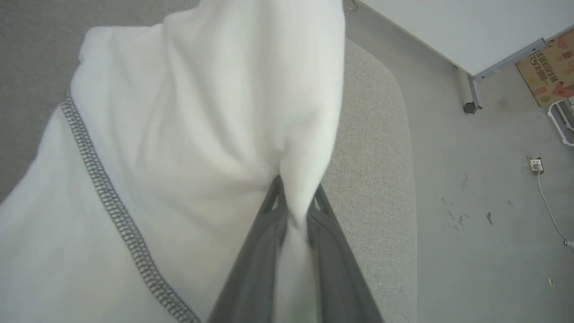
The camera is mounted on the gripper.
<question>camera to pixel x=530, y=258 distance pls
[cm]</question>
<answer>96.8</answer>
<question>Who's closer to the camera, pixel x=376, y=189 or pixel x=138, y=63?</question>
<answer>pixel x=138, y=63</answer>
<question>Pixel x=471, y=81 vs pixel x=356, y=161, which is nearer the lens?</question>
<answer>pixel x=356, y=161</answer>
<question>Quick one: depth of pixel x=360, y=86 in cm?</question>
<answer>28.3</answer>
<question>How far do you reckon pixel x=471, y=81 is from pixel x=530, y=258 in cm?</question>
<answer>87.6</answer>
<question>Check whether the distance from the camera to pixel x=432, y=92 exceeds 46 cm.</question>
<answer>Yes</answer>
<question>distance pixel x=376, y=189 and pixel x=138, y=63
[cm]</question>
<answer>24.6</answer>
